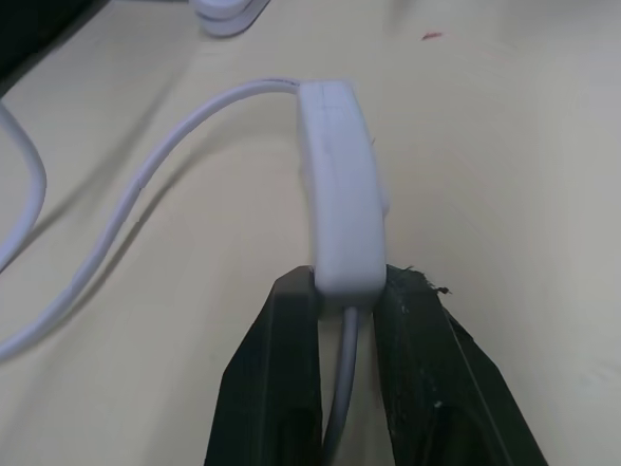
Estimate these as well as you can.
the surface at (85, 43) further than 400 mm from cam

No

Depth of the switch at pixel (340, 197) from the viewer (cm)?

8.5 cm

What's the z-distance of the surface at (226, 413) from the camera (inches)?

2.4 in

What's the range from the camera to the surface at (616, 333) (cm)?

8.9 cm

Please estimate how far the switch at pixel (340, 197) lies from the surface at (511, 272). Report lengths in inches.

1.9 in

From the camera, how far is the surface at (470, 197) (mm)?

113 mm

